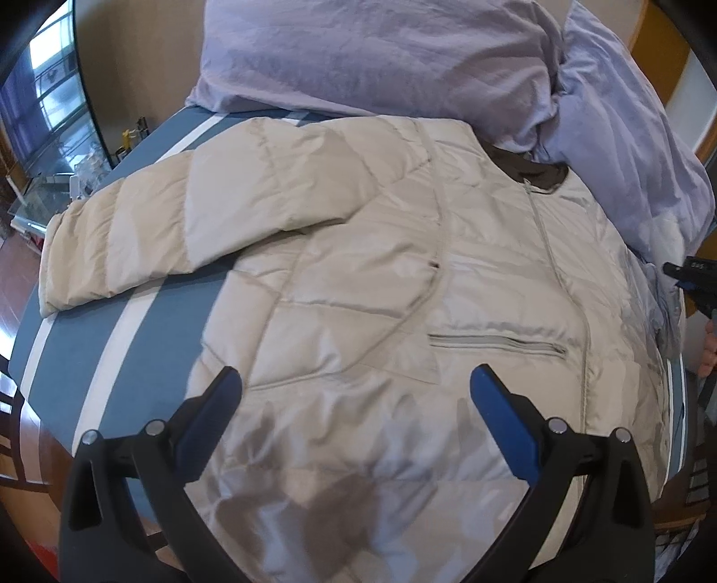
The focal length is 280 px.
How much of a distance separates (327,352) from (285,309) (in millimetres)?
42

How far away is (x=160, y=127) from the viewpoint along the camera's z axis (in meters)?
0.322

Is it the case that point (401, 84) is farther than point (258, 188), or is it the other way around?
point (401, 84)

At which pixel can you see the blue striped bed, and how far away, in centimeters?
(135, 350), 16.6 centimeters

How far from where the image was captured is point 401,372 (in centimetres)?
15.5

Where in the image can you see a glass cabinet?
[45,126]

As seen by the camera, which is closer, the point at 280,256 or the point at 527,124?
the point at 280,256

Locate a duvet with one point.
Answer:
[403, 54]

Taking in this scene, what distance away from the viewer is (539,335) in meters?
0.170

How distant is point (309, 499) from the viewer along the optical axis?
0.118m

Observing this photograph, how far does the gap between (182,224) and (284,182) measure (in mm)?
99

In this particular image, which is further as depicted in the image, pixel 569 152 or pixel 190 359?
pixel 569 152

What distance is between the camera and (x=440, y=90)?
29.7cm

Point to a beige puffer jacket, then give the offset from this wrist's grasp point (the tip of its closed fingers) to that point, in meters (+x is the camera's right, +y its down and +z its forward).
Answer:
[395,314], offset (0.024, -0.021, 0.047)

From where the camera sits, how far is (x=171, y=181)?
0.225 metres

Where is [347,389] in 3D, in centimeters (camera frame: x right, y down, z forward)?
(-0.6, 5.4, 14.7)

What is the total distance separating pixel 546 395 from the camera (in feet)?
0.468

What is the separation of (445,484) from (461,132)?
40.3cm

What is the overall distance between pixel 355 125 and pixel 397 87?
0.329ft

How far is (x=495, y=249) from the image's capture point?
229mm

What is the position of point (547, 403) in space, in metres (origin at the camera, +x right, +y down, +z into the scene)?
(0.124, 0.072, 0.139)
